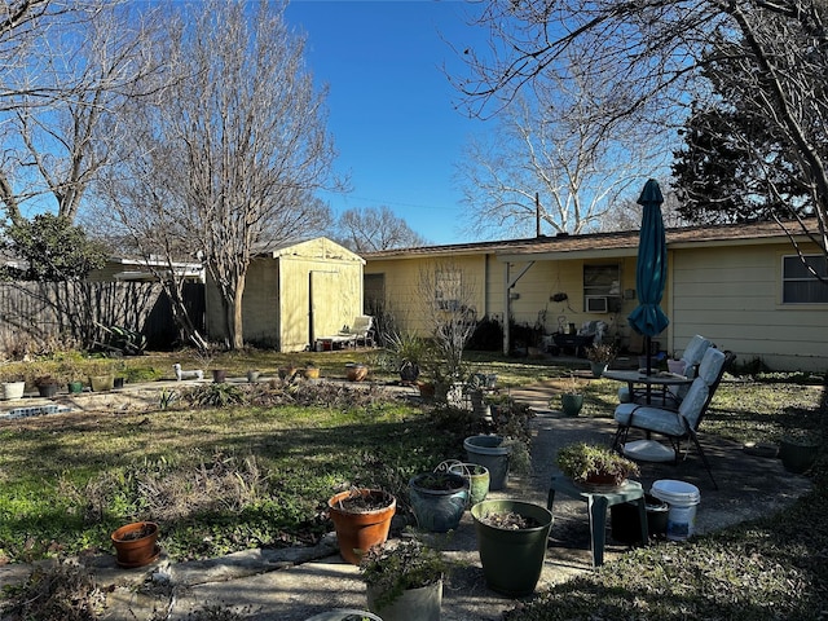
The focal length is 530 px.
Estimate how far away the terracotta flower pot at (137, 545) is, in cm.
276.6
